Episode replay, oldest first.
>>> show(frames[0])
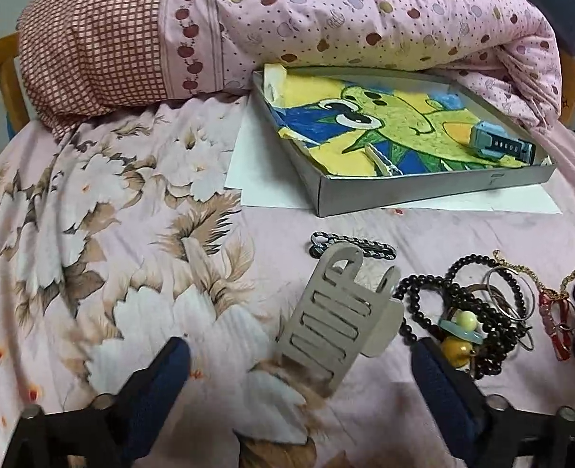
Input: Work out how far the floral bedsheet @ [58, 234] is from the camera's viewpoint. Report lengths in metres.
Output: The camera sees the floral bedsheet @ [58, 234] at a depth of 0.173m.
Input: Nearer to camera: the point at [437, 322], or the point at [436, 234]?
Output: Out of the point at [437, 322] and the point at [436, 234], closest to the camera is the point at [437, 322].
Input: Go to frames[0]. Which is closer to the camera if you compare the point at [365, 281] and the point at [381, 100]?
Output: In the comparison between the point at [365, 281] and the point at [381, 100], the closer to the camera is the point at [365, 281].
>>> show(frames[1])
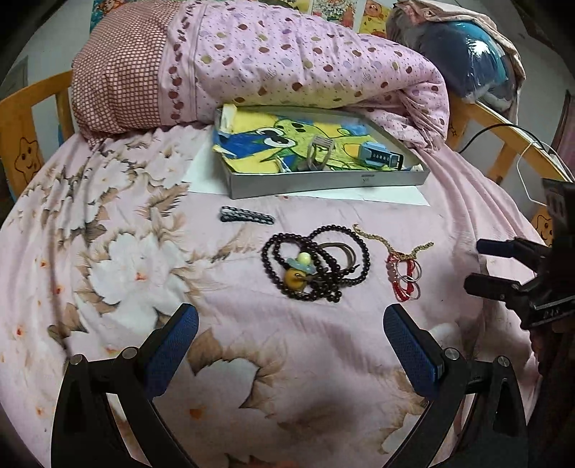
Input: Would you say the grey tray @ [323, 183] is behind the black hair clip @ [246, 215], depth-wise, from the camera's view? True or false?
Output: true
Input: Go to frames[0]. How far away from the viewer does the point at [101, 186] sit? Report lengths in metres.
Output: Along the camera's viewing axis, the point at [101, 186] is 0.224m out.
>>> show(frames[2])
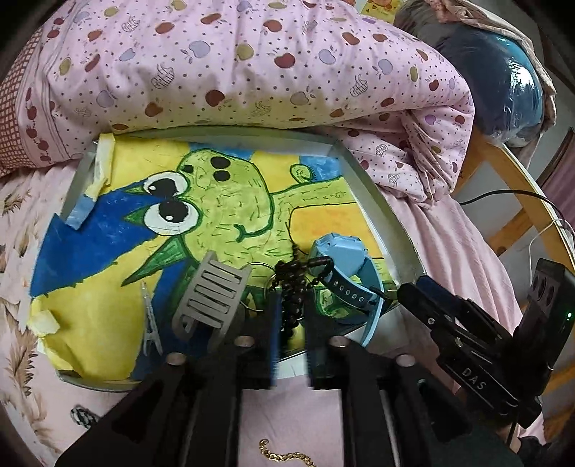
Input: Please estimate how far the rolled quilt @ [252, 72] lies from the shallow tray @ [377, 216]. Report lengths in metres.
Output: The distance of the rolled quilt @ [252, 72] from the shallow tray @ [377, 216] is about 0.225m.
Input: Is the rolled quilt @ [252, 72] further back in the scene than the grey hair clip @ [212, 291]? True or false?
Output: true
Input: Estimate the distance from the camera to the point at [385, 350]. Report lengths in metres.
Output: The camera sees the point at [385, 350] at a depth of 0.185m.
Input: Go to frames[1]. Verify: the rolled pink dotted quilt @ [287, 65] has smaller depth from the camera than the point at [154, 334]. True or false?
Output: false
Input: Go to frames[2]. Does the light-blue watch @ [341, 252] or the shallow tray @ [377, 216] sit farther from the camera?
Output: Depth comparison of the light-blue watch @ [341, 252] and the shallow tray @ [377, 216]: the farther is the shallow tray.
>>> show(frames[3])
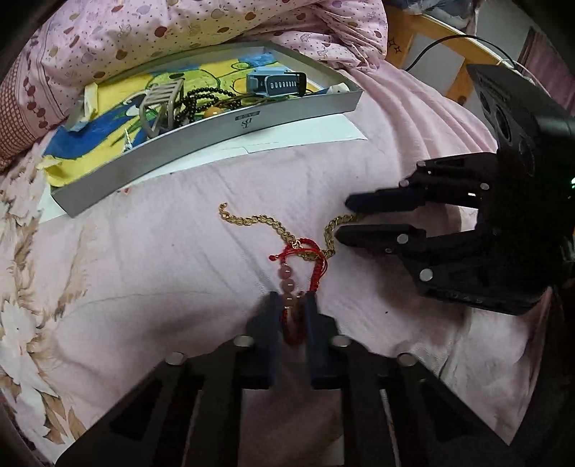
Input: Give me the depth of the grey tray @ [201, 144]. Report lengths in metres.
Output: In camera coordinates, the grey tray @ [201, 144] has a depth of 0.165m.
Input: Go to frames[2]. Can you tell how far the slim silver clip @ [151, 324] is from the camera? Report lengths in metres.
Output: Measured from the camera, the slim silver clip @ [151, 324] is 0.129m away.
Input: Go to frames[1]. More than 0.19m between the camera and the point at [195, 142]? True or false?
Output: true
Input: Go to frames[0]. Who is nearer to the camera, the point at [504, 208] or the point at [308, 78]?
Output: Between the point at [504, 208] and the point at [308, 78], the lens is nearest to the point at [504, 208].
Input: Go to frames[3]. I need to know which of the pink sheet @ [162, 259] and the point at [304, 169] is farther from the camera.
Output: Between the pink sheet @ [162, 259] and the point at [304, 169], the greater distance from the camera belongs to the point at [304, 169].
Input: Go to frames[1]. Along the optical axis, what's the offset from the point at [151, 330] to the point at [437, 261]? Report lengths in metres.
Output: How much farther the point at [437, 261] is than the point at [151, 330] from the camera: 0.093m.
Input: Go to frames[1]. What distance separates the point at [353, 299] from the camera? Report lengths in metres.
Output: The point at [353, 299] sits 0.181m from the camera.
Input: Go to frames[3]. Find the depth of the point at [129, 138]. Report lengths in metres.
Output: Judging by eye, the point at [129, 138] is 0.165m from the camera.
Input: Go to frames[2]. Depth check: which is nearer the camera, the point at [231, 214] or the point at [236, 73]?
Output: Checking the point at [231, 214] against the point at [236, 73], the one with less depth is the point at [236, 73].
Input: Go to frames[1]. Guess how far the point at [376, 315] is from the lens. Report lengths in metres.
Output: Seen from the camera, the point at [376, 315] lies at a depth of 0.170m.
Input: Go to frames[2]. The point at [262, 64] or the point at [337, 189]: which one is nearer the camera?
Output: Comparing how far the point at [262, 64] and the point at [337, 189] are from the camera, the nearer is the point at [262, 64].
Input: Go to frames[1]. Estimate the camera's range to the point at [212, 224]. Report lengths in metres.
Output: The depth at the point at [212, 224] is 0.212m.
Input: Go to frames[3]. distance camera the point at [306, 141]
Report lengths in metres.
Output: Looking through the camera, the point at [306, 141] is about 0.195m away.
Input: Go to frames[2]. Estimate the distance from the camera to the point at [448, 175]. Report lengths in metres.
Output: The point at [448, 175] lies at roughly 0.299m from the camera.
